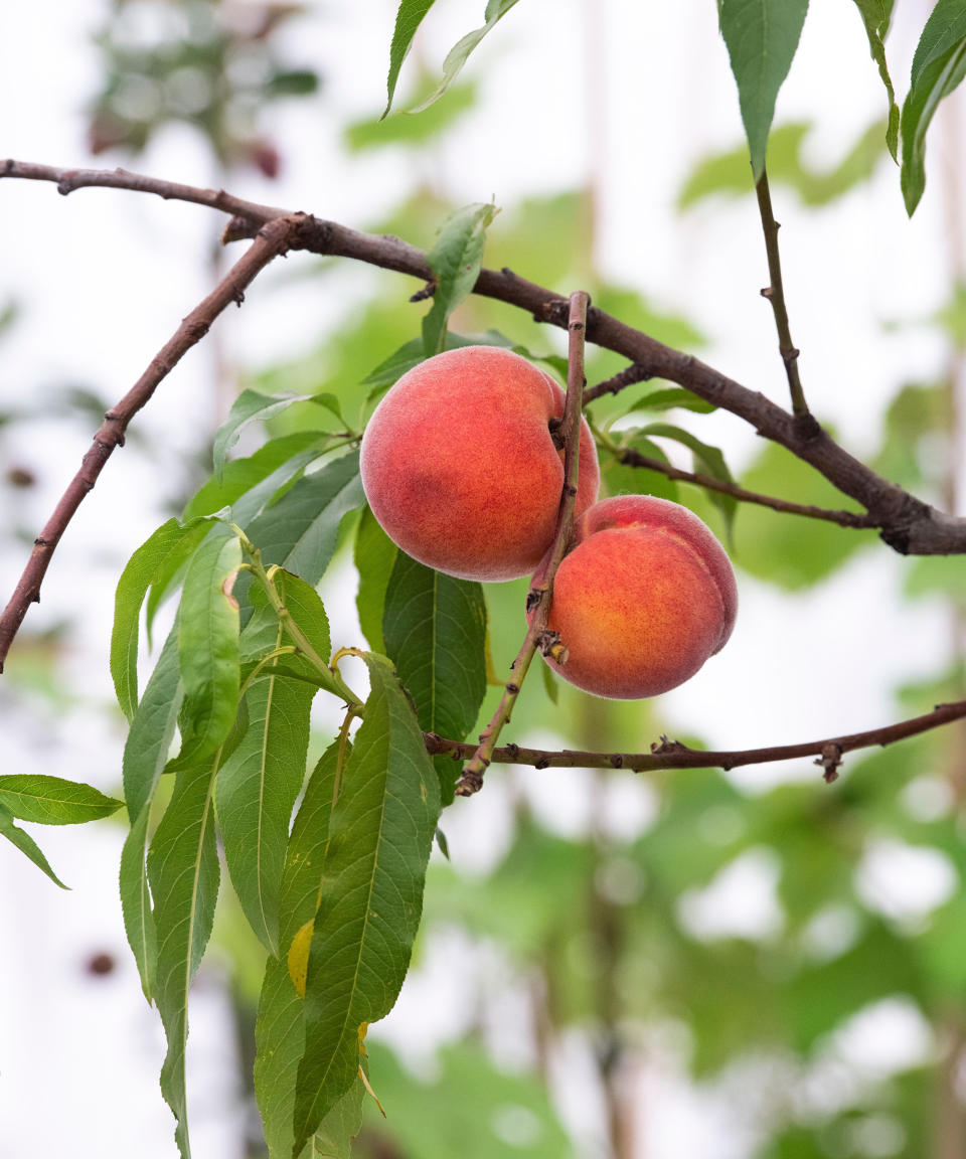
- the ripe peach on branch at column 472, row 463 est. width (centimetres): 6.8
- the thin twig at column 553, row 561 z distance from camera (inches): 20.9
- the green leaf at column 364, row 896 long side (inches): 5.3
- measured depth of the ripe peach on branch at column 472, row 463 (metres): 0.542
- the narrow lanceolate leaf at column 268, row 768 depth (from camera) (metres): 0.536
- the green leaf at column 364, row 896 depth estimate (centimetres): 50.6
